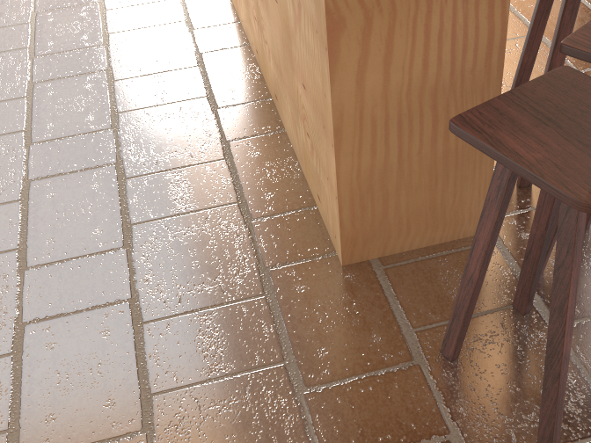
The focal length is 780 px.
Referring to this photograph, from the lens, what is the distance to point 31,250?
288 cm

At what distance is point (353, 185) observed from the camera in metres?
2.47

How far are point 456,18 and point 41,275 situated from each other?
5.42 feet

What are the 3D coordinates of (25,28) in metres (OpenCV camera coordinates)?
(-1.46, -1.05, 4.32)

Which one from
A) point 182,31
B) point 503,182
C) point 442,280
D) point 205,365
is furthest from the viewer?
point 182,31

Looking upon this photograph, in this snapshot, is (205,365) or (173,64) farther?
(173,64)

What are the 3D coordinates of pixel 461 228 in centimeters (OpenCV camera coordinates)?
(58, 3, 270)

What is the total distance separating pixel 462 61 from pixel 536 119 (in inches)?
22.7

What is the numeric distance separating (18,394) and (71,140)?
137 cm

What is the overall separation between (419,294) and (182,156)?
1.24 m

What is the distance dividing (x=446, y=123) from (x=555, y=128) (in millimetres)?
696

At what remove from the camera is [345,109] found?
7.49ft

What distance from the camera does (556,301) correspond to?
182 cm

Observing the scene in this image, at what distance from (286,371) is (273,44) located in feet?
4.68

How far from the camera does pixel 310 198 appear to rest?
9.77ft

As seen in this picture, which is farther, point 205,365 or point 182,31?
point 182,31

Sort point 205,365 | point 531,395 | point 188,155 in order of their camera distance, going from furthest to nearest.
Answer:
1. point 188,155
2. point 205,365
3. point 531,395

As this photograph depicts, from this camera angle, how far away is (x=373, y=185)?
98.0 inches

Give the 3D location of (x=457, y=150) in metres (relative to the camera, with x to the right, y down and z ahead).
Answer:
(0.52, -0.23, 2.48)

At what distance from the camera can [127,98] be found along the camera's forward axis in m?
3.66

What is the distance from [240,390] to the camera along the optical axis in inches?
90.9

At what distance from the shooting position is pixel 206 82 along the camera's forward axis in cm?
372

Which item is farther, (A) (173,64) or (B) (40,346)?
(A) (173,64)
